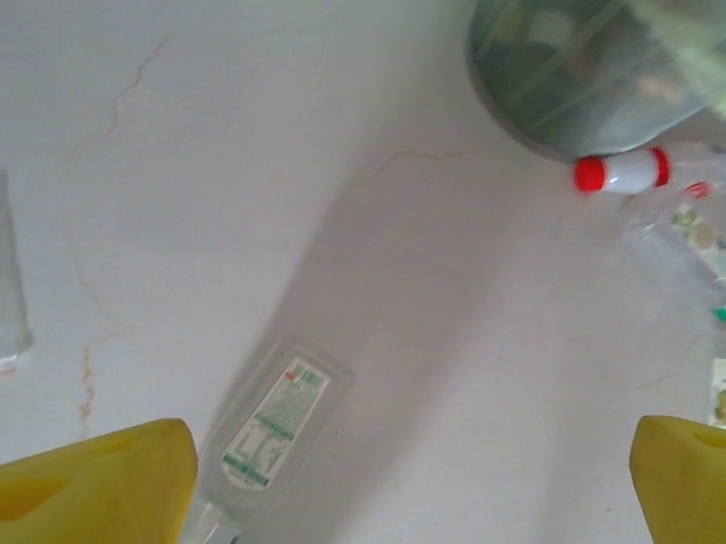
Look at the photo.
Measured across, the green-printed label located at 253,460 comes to 29 millimetres.
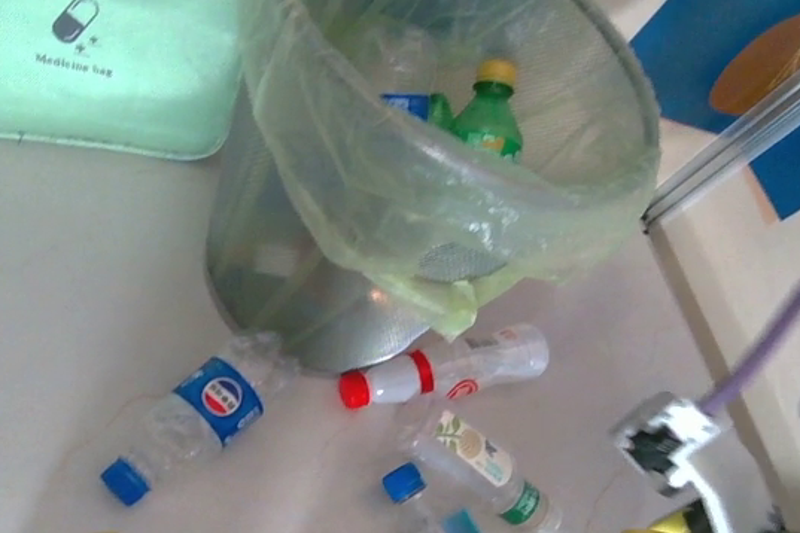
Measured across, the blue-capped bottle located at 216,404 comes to 53 millimetres.
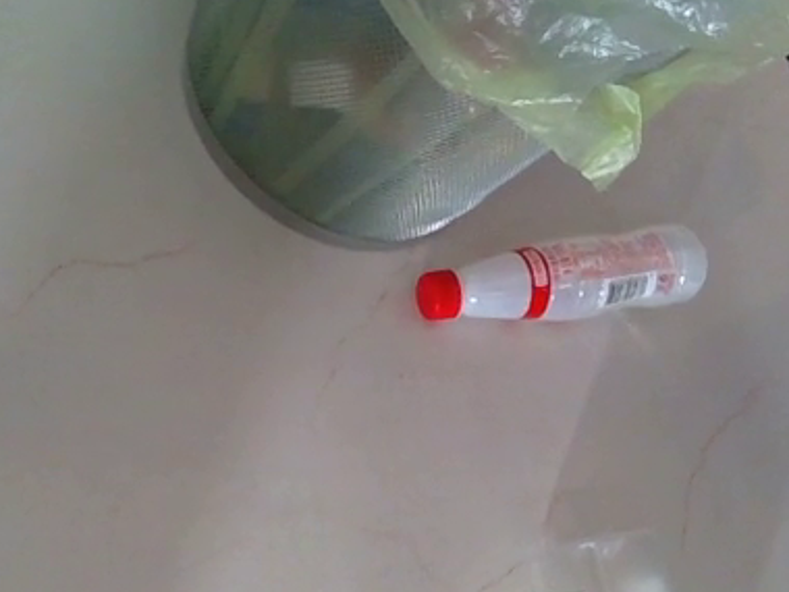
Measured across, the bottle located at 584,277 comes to 49 millimetres.
